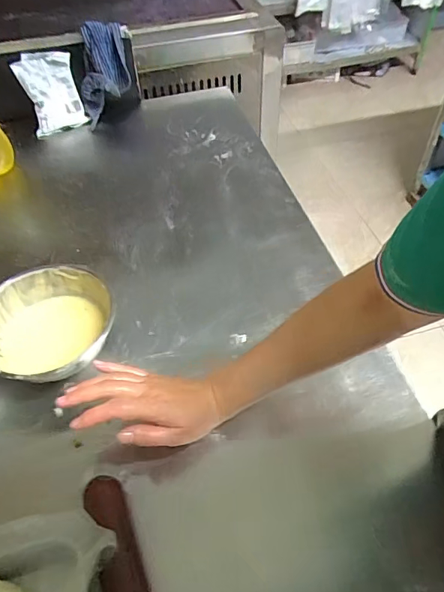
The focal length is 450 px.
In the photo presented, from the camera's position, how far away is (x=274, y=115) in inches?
50.57

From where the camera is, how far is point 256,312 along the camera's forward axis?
1.991ft

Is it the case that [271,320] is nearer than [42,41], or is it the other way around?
[271,320]

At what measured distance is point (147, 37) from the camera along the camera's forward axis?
1.007 meters

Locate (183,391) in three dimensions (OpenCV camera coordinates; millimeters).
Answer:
(-40, 99, 460)

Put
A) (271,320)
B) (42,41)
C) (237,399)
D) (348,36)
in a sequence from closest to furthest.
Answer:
(237,399), (271,320), (42,41), (348,36)

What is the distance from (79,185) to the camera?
2.582ft

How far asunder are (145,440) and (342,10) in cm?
248.7

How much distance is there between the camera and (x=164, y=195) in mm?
785

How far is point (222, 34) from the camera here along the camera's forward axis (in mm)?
1021

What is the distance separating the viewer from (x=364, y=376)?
21.64 inches

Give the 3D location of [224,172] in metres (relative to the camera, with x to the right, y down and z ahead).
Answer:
(0.005, -0.227, 0.819)

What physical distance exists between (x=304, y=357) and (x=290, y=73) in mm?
2546

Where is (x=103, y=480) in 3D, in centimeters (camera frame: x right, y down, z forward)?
(-12.0, 18.6, 45.0)

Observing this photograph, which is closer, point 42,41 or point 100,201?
point 100,201

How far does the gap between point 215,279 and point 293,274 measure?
0.116 meters

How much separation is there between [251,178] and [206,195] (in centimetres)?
9.5

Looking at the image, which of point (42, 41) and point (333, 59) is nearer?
point (42, 41)

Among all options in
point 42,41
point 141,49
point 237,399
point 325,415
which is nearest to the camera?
point 237,399

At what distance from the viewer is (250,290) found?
0.636 meters

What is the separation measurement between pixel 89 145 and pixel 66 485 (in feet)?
2.367

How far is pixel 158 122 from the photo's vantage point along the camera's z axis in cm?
106.6

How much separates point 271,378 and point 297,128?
2.282 m
